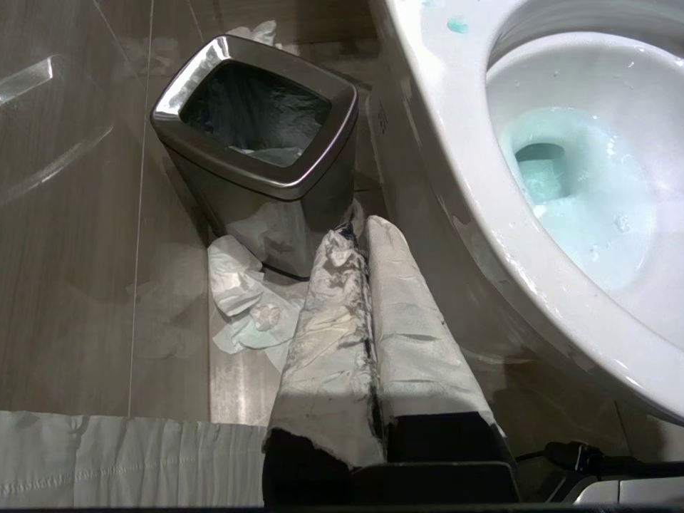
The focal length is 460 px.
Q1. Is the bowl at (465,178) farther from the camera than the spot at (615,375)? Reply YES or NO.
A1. YES

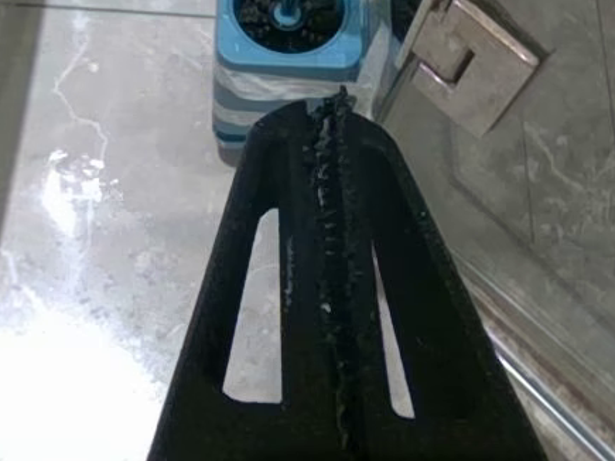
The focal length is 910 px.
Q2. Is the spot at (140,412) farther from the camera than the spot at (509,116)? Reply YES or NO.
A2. YES

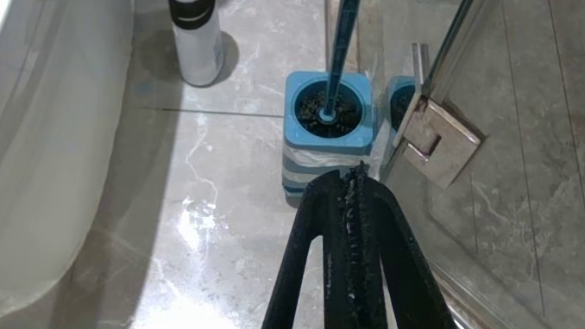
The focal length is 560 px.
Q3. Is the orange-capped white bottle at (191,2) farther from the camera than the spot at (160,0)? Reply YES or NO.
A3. NO

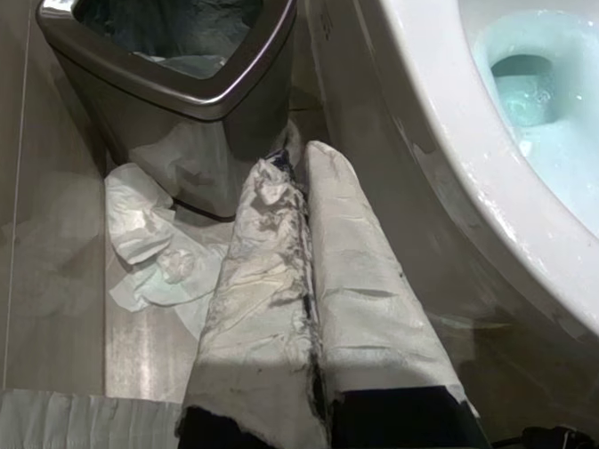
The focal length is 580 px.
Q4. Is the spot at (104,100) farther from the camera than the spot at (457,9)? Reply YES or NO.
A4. YES

